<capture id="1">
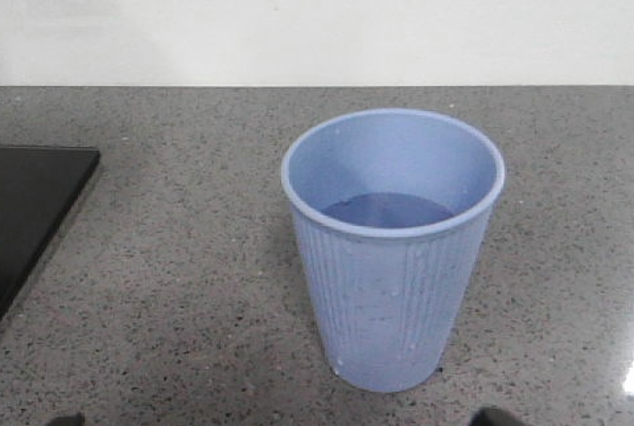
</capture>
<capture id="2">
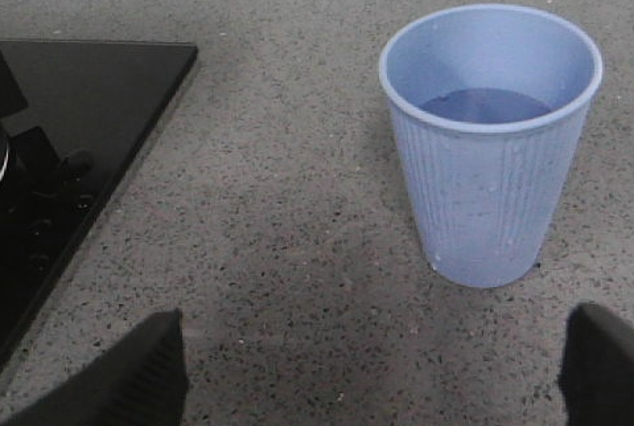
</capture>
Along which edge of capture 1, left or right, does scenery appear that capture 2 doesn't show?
right
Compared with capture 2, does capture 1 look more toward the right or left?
right
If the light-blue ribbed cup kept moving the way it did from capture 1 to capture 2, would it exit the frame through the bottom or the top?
the top
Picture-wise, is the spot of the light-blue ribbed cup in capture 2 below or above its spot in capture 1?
above
